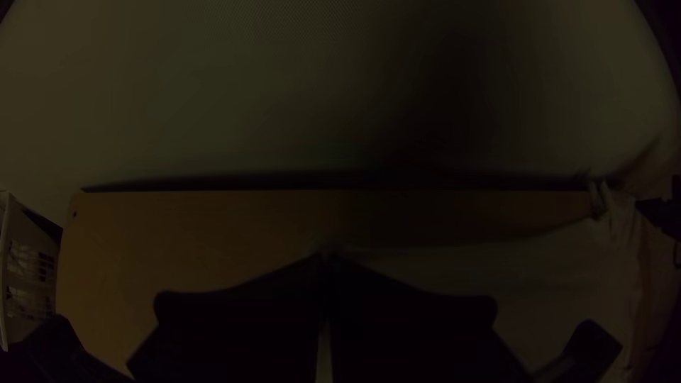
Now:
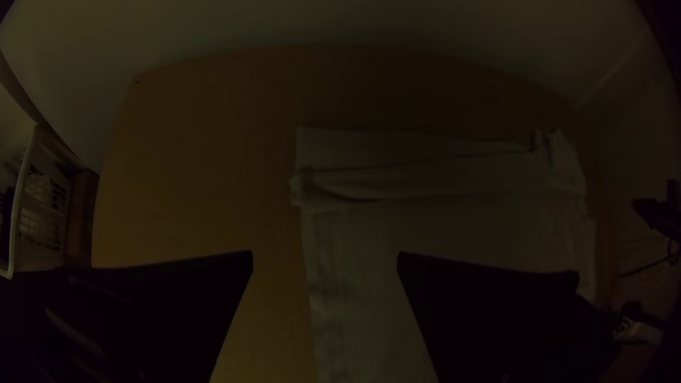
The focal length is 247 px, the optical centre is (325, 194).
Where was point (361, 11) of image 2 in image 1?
[477, 115]
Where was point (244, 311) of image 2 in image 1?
out of view
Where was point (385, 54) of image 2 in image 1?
[495, 205]
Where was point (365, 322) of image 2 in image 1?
out of view
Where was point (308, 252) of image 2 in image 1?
out of view
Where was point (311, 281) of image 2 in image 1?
out of view
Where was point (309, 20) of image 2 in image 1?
[361, 129]
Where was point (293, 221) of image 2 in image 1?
out of view
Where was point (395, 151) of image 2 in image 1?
out of view
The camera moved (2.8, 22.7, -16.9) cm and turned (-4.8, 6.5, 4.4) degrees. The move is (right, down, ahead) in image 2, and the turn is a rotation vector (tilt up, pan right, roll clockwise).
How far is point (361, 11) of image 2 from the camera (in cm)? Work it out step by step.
Same point in image 1: (477, 115)
Lens distortion: too large to triangulate
Depth: about 32.1 cm
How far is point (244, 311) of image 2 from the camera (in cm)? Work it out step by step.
Same point in image 1: out of view, so can't triangulate
Depth: about 21.4 cm
